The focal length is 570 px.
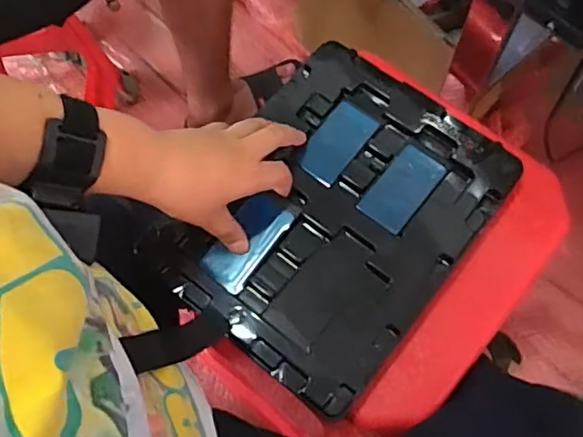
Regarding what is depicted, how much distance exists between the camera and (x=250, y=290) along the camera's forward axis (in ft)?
1.54

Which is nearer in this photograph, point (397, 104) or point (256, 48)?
point (397, 104)

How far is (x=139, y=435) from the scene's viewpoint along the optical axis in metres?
0.27

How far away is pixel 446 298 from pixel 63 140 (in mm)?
337

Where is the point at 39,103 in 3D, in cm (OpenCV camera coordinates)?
(-14.2, -6.5, 32.4)

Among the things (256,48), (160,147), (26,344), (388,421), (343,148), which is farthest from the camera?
(256,48)

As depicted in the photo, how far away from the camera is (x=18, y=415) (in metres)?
0.18

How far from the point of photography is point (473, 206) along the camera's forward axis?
1.594ft

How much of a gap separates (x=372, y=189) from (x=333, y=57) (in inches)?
5.45

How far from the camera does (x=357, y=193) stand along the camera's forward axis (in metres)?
0.49

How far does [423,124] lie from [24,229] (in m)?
0.39

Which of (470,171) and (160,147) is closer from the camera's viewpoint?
(160,147)

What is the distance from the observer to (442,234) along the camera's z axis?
0.48m

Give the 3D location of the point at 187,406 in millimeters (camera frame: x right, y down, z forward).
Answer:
(-61, 111, 337)

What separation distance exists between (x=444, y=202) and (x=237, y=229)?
17.8cm

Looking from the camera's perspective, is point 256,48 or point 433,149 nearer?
point 433,149

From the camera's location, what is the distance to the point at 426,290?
465mm

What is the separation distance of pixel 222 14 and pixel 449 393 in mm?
729

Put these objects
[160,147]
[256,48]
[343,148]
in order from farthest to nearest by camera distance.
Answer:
[256,48]
[343,148]
[160,147]

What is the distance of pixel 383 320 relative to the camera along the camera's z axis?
0.46 meters

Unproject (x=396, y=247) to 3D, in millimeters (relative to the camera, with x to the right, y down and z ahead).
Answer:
(88, 24, 477)

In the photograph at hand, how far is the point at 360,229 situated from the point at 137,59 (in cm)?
82.4

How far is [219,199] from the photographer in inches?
16.35
